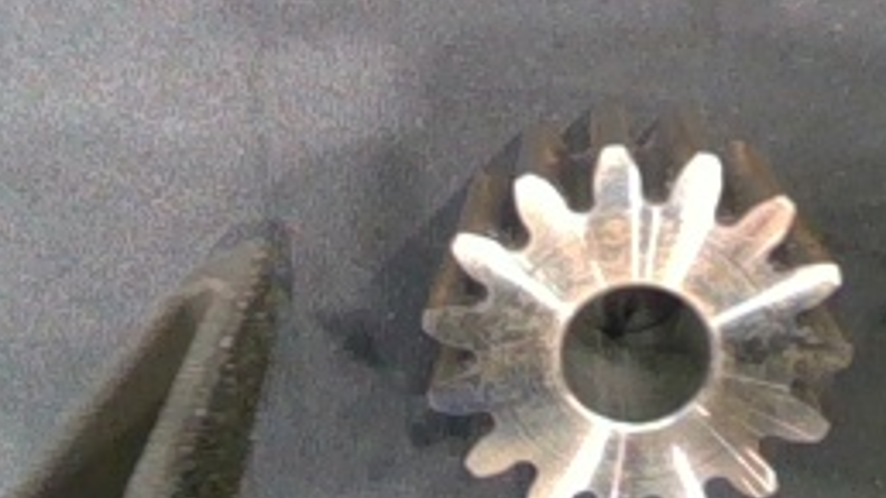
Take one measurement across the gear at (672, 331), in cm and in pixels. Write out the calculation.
Real size ≈ 3.4 cm
Endpoints: (473, 356), (824, 312)
Size in pixels = sqrt((824 - 473)^2 + (356 - 312)^2) = 354 px
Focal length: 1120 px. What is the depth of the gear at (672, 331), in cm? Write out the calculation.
Depth = focal length * real size / size in pixels = 1120 * 3.4 / 354 = 10.8 cm
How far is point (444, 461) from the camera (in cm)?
14.5
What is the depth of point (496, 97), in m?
0.12
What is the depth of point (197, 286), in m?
0.11
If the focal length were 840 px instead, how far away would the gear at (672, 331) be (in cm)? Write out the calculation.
Depth = focal length * real size / size in pixels = 840 * 3.4 / 354 = 8.1 cm
